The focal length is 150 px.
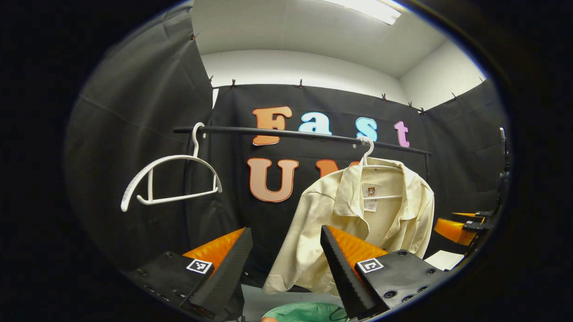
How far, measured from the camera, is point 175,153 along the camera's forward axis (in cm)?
54.2

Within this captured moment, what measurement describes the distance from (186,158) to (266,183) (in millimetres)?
685

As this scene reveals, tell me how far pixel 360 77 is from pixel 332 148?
1714 millimetres

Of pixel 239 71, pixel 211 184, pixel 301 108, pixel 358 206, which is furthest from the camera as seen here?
pixel 239 71

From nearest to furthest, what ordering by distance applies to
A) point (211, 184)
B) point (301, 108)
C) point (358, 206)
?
point (358, 206), point (211, 184), point (301, 108)

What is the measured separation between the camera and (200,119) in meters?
0.770

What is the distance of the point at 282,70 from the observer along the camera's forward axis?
1.556 metres

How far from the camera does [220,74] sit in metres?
1.452

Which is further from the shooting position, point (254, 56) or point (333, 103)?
point (254, 56)

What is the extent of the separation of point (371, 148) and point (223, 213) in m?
0.937

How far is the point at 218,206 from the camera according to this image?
0.855 meters

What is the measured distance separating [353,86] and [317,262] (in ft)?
7.081

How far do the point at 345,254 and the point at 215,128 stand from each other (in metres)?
0.346

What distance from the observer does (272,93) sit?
1.055m

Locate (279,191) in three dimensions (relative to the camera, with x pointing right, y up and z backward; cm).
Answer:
(-4.3, -20.9, -89.4)

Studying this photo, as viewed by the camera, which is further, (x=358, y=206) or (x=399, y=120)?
(x=399, y=120)

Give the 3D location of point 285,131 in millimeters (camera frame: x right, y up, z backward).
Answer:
(-3, 76, -337)

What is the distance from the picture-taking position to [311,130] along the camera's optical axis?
0.964m

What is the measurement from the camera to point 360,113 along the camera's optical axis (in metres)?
1.009

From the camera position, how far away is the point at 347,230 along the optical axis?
33.8 centimetres

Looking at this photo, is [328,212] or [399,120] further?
[399,120]

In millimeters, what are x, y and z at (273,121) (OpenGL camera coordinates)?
(-89, 308, -979)

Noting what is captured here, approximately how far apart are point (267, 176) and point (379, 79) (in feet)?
7.866
